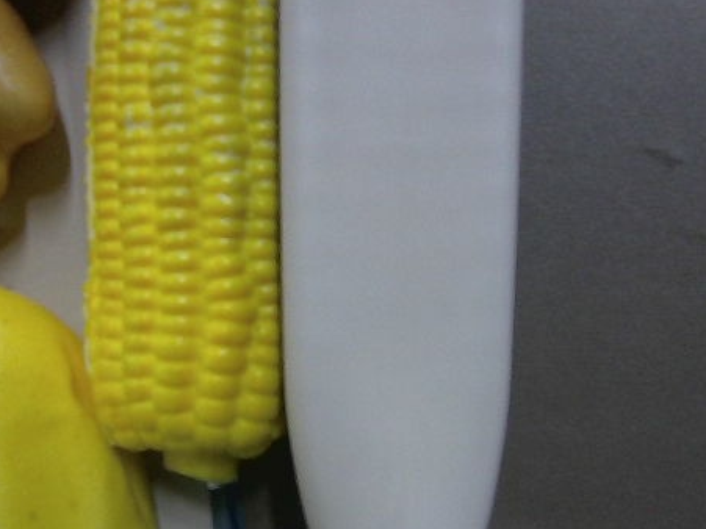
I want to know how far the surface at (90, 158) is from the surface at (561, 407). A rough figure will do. Approx. 120 millimetres
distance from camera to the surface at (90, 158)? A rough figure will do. Approx. 145 millimetres
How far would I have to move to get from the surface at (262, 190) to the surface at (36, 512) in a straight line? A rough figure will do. Approx. 79 millimetres
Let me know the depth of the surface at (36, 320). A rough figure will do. Approx. 152 millimetres
